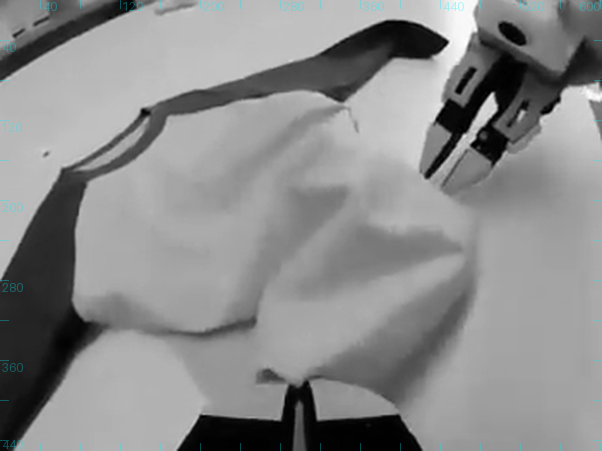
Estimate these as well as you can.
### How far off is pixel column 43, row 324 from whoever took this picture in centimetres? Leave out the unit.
20.0

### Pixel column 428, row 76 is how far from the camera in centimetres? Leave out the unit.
43.3

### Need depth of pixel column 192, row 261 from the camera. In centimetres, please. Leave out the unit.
23.2

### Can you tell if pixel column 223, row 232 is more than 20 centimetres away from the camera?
Yes

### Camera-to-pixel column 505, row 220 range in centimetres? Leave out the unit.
25.7

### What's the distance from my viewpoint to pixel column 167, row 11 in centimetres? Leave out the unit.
80.9

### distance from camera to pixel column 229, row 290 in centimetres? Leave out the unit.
20.9

